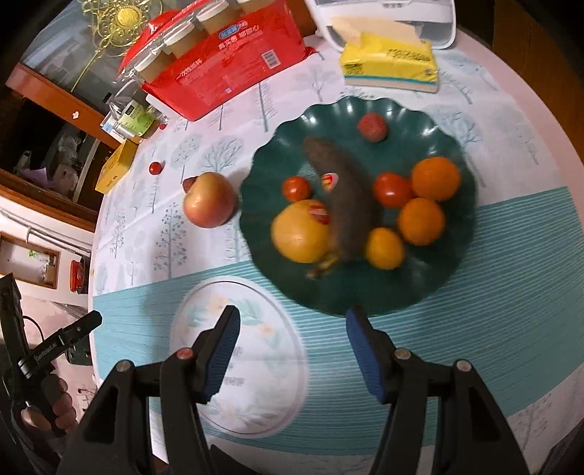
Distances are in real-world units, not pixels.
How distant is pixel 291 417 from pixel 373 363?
17.6cm

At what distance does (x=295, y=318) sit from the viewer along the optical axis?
21.3cm

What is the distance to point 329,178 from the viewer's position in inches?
7.38

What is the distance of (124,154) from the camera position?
45.4 centimetres

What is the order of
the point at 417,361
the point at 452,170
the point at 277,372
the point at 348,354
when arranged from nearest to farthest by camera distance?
the point at 417,361 < the point at 452,170 < the point at 348,354 < the point at 277,372

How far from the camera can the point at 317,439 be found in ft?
0.561

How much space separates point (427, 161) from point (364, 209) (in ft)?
0.247

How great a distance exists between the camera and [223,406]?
0.714 feet

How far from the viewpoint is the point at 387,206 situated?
182mm

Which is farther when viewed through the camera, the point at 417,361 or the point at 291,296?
the point at 291,296

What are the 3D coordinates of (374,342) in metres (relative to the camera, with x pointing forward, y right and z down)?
(0.083, 0.033, 0.038)

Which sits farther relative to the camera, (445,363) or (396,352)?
(445,363)

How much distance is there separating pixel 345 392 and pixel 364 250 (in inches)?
5.29

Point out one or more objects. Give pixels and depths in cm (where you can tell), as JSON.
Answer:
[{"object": "yellow fruit", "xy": [299, 230], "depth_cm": 17.7}, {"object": "dark overripe banana", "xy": [343, 182], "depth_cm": 17.8}, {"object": "yellow tissue pack", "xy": [388, 63]}, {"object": "red apple", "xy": [210, 204], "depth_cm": 22.8}, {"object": "dark green scalloped plate", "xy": [419, 135], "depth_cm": 18.7}]

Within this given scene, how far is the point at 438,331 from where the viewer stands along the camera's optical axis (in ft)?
0.522

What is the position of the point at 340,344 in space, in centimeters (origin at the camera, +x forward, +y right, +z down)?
(19.1, 4.4, 8.6)

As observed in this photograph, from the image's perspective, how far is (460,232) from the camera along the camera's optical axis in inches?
5.95

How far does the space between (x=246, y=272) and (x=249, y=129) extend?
220 millimetres
